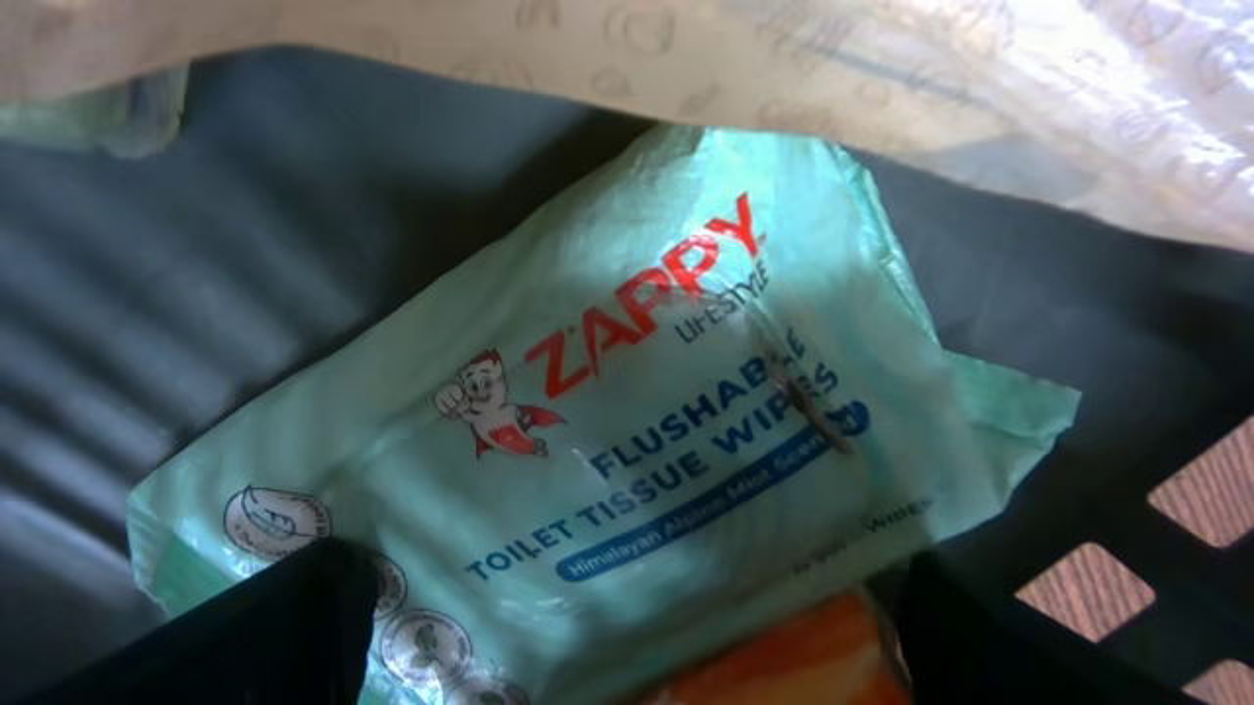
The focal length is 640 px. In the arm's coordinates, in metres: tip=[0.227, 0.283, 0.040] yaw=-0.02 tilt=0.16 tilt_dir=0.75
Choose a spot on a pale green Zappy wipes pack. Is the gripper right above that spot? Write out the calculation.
Pale green Zappy wipes pack: pixel (586, 451)
Spot straight below the gripper: (623, 579)
Error right in the picture ~ -0.004 m
Error up in the picture ~ 0.023 m
Picture right, in the arm's axes = (cos(yaw), sin(yaw)) = (cos(-0.02), sin(-0.02)) = (1.000, -0.020)
Picture up, in the arm's axes = (-sin(yaw), cos(yaw)) = (0.020, 1.000)
Move = error right * picture right + error up * picture up = -0.004 * (1.000, -0.020) + 0.023 * (0.020, 1.000) = (-0.004, 0.023) m
Target = tip + move = (0.227, 0.283) + (-0.004, 0.023) = (0.223, 0.306) m
Distance to move = sqrt((-0.004)**2 + 0.023**2) = 0.023 m
Lined up (within 0.02 m)? 0.023 >= 0.02, so no
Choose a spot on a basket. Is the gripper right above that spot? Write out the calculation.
Basket: pixel (216, 275)
Spot straight below the gripper: (623, 579)
Error right in the picture ~ -0.056 m
Error up in the picture ~ 0.044 m
Picture right, in the arm's axes = (cos(yaw), sin(yaw)) = (cos(-0.02), sin(-0.02)) = (1.000, -0.020)
Picture up, in the arm's axes = (-sin(yaw), cos(yaw)) = (0.020, 1.000)
Move = error right * picture right + error up * picture up = -0.056 * (1.000, -0.020) + 0.044 * (0.020, 1.000) = (-0.055, 0.045) m
Target = tip + move = (0.227, 0.283) + (-0.055, 0.045) = (0.172, 0.328) m
Distance to move = sqrt((-0.055)**2 + 0.045**2) = 0.071 m
Lined up (within 0.02 m)? 0.071 >= 0.02, so no
